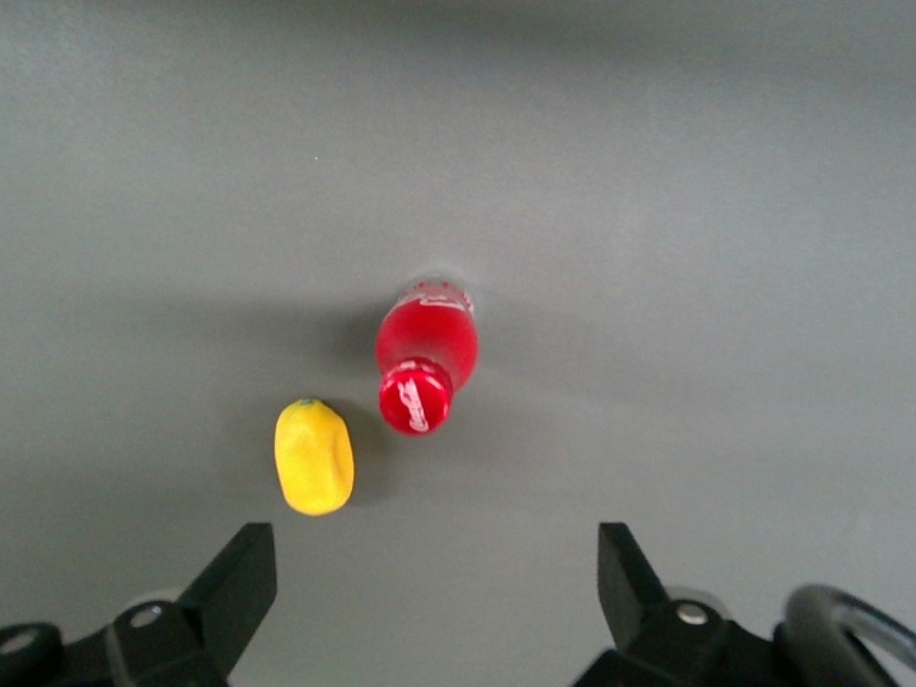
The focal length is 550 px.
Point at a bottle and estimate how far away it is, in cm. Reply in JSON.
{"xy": [427, 344], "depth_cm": 22.9}
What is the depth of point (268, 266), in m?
0.36
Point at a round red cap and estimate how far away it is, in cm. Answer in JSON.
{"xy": [415, 394], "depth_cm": 20.0}
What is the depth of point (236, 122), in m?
0.34
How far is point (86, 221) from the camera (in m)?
0.35
